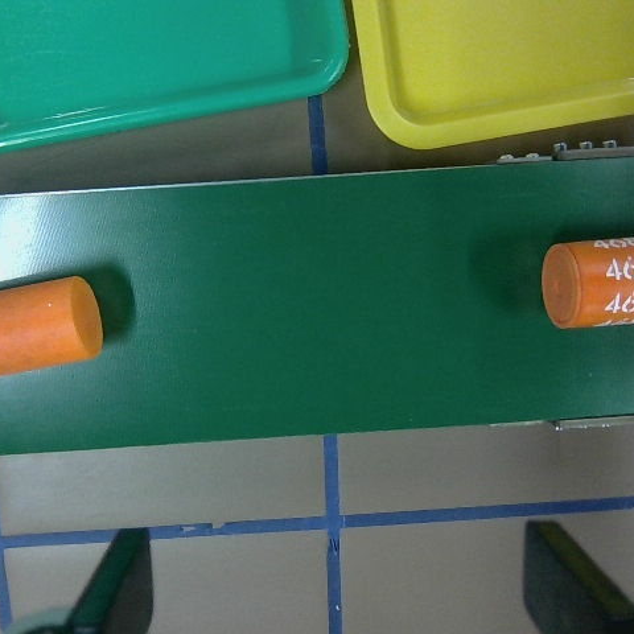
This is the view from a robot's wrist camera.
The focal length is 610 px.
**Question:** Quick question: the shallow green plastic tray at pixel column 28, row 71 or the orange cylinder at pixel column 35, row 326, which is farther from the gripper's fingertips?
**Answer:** shallow green plastic tray

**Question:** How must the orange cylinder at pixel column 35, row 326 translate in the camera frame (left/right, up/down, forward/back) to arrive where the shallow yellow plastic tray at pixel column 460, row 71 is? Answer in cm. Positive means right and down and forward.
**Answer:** +24.5, -16.4, +7.4

